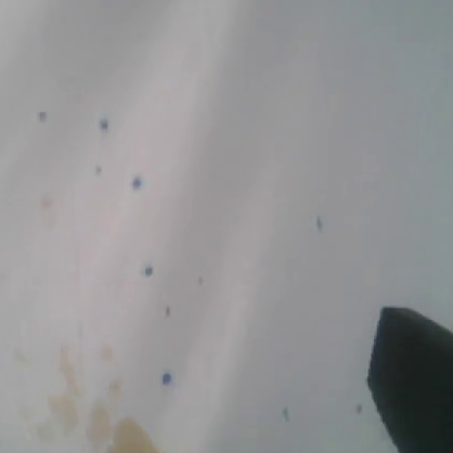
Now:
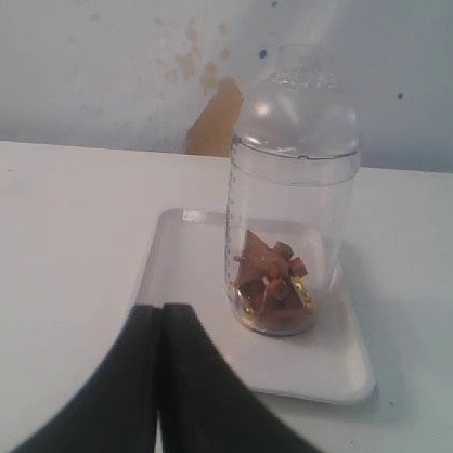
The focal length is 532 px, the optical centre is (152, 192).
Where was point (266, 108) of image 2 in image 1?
out of view
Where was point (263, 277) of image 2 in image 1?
out of view
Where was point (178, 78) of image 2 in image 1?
[57, 432]
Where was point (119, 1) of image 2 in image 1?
out of view
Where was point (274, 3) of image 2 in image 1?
[168, 311]
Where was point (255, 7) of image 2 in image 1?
[142, 322]
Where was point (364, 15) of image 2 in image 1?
[281, 312]
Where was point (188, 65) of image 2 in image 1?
[67, 411]
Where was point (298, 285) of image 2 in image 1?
out of view
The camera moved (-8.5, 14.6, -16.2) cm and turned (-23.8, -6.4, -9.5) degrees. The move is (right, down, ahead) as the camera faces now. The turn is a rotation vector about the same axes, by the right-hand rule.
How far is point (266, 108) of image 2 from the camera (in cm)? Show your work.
Match in image 1: out of view, so can't triangulate
Depth by eye ≈ 35.1 cm
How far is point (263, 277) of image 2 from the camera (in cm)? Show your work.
Match in image 1: out of view, so can't triangulate
Depth by eye ≈ 39.1 cm
